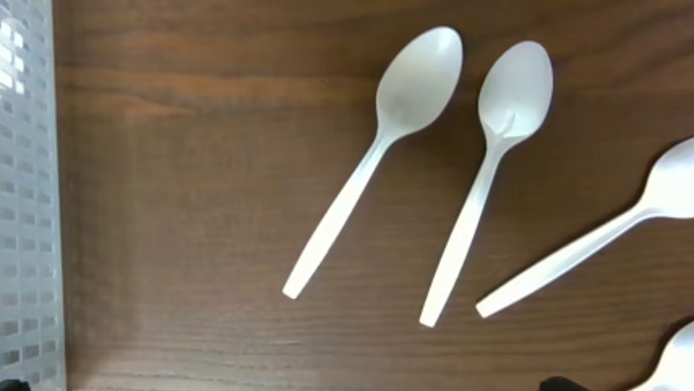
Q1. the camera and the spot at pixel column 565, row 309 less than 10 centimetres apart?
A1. No.

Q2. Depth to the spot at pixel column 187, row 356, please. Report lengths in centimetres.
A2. ~28.1 centimetres.

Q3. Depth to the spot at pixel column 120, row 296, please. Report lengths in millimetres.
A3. ~284 millimetres.

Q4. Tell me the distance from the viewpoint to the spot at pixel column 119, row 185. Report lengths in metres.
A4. ~0.293 metres.

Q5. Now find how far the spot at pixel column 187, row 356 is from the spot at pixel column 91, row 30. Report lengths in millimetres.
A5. ~203 millimetres.

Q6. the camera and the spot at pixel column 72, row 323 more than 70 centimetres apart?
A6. No.

